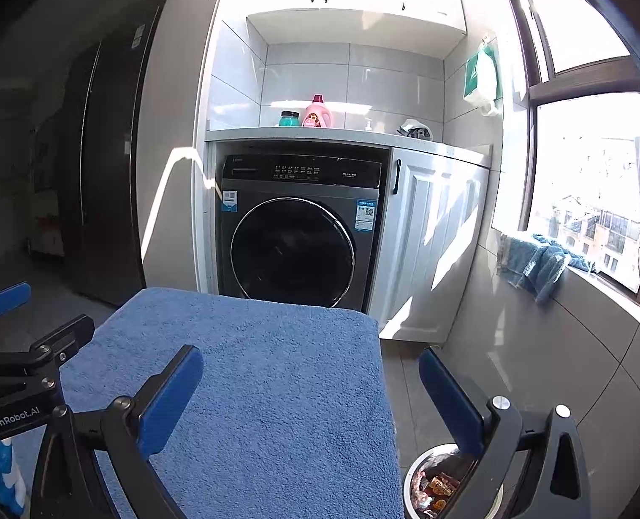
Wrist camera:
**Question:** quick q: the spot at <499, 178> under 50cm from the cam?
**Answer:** Nope.

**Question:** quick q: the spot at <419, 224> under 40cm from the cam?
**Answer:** Nope.

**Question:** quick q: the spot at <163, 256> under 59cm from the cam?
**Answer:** Nope.

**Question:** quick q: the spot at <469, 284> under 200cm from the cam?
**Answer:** Yep.

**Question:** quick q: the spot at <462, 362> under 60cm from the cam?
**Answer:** Nope.

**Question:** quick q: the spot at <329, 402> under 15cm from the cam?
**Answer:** Nope.

